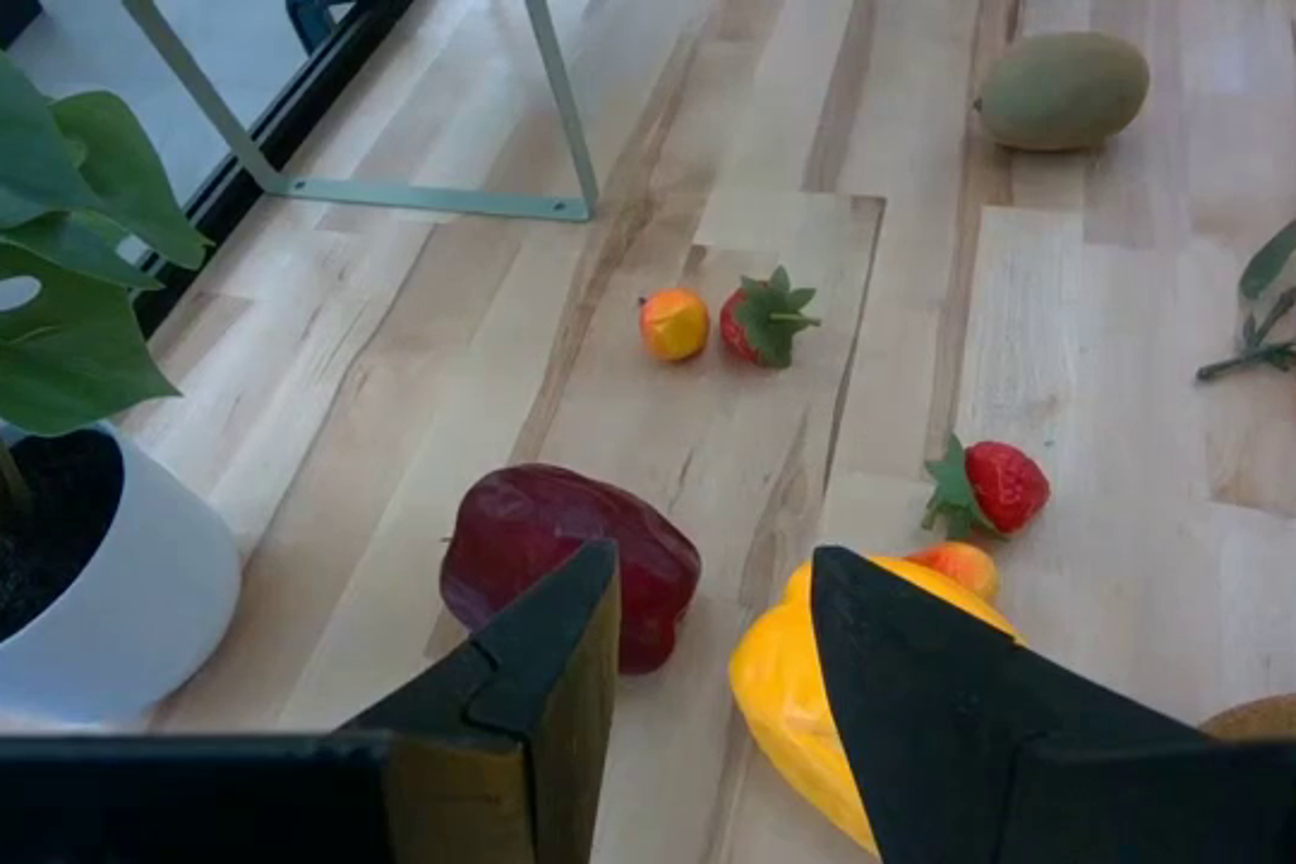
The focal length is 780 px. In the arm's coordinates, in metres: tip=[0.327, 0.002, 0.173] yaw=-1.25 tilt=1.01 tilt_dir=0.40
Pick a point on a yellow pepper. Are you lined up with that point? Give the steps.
Yellow pepper: pixel (790, 690)
Spot straight below the gripper: (742, 824)
Gap right in the image ≈ 0.015 m
Gap up in the image ≈ 0.019 m
Image right, in the arm's axes = (cos(yaw), sin(yaw)) = (cos(-1.25), sin(-1.25)) = (0.315, -0.949)
Image up, in the arm's axes = (-sin(yaw), cos(yaw)) = (0.949, 0.315)
Move = gap right × image right + gap up × image up = 0.015 × (0.315, -0.949) + 0.019 × (0.949, 0.315) = (0.023, -0.008) m
Goal = tip + move = (0.327, 0.002) + (0.023, -0.008) = (0.350, -0.006) m
Length of the move = √(0.023² + (-0.008)²) = 0.024 m
Lined up (within 0.02 m)? 0.024 ≥ 0.02, so no
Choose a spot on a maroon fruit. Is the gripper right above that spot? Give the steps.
Maroon fruit: pixel (526, 529)
Spot straight below the gripper: (742, 824)
Gap right in the image ≈ -0.060 m
Gap up in the image ≈ 0.073 m
Image right, in the arm's axes = (cos(yaw), sin(yaw)) = (cos(-1.25), sin(-1.25)) = (0.315, -0.949)
Image up, in the arm's axes = (-sin(yaw), cos(yaw)) = (0.949, 0.315)
Move = gap right × image right + gap up × image up = -0.060 × (0.315, -0.949) + 0.073 × (0.949, 0.315) = (0.050, 0.080) m
Goal = tip + move = (0.327, 0.002) + (0.050, 0.080) = (0.377, 0.082) m
Length of the move = √(0.050² + 0.080²) = 0.094 m
Lined up (within 0.02 m)? 0.094 ≥ 0.02, so no
